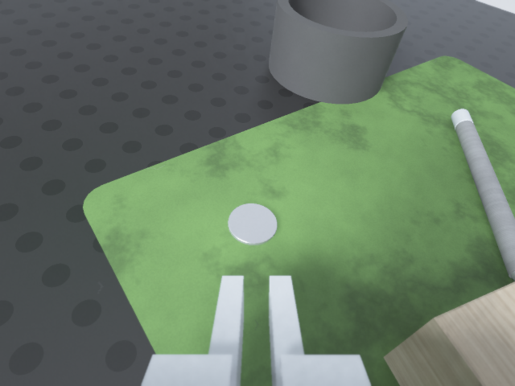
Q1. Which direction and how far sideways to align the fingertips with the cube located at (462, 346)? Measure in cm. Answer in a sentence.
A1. The arm's lateral step to align the jaws with the cube located at (462, 346) is 5.8 centimetres to the right.

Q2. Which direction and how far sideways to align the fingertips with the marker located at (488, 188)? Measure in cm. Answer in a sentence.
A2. The arm's lateral step to align the jaws with the marker located at (488, 188) is 12.7 centimetres to the right.

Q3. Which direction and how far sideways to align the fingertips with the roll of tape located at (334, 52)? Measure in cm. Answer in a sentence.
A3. The arm's lateral step to align the jaws with the roll of tape located at (334, 52) is 4.9 centimetres to the right.

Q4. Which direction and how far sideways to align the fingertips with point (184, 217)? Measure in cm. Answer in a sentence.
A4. The arm's lateral step to align the jaws with point (184, 217) is 3.5 centimetres to the left.

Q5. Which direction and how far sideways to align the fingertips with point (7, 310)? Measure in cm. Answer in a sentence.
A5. The arm's lateral step to align the jaws with point (7, 310) is 9.5 centimetres to the left.

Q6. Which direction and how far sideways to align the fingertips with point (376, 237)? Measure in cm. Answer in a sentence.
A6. The arm's lateral step to align the jaws with point (376, 237) is 5.9 centimetres to the right.

